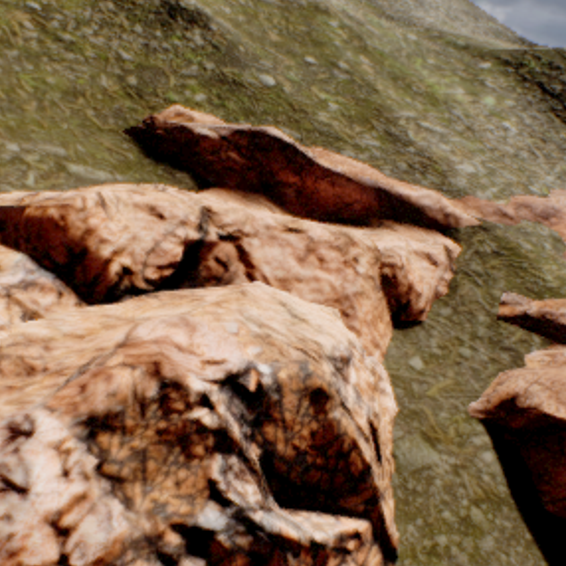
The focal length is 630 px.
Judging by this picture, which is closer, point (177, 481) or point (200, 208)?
point (177, 481)

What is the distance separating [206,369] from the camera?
15993 mm

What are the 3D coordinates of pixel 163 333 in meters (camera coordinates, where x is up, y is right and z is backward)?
(-1.39, -3.28, -17.12)

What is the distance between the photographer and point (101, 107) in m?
34.1

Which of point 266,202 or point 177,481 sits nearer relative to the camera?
point 177,481

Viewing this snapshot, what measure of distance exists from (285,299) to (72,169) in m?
14.1

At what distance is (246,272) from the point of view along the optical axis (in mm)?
25269

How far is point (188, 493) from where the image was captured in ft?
45.8

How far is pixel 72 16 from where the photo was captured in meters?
39.0

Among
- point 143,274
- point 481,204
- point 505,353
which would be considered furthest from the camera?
point 481,204

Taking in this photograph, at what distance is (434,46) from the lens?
2373 inches

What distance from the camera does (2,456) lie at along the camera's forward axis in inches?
543

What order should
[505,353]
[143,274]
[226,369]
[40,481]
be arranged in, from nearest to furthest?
[40,481], [226,369], [143,274], [505,353]

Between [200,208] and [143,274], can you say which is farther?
[200,208]

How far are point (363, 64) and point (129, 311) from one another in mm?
35069

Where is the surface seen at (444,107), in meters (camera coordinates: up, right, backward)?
(13.05, 12.03, -48.53)

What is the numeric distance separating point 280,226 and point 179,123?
9.85 meters

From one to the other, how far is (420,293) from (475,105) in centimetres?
2775

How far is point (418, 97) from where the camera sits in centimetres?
4802

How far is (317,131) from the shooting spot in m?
39.0

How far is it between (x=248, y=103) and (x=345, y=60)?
13.2m

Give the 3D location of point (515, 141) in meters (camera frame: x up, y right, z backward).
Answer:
(10.57, 17.44, -48.69)

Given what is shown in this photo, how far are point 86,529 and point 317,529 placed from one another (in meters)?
6.02
